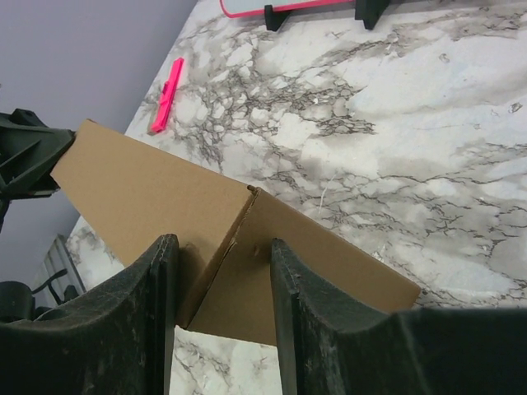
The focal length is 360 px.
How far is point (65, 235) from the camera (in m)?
0.797
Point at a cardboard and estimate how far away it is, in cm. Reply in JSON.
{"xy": [143, 195], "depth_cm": 18.8}
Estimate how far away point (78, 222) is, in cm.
73.9
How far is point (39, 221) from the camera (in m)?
0.756
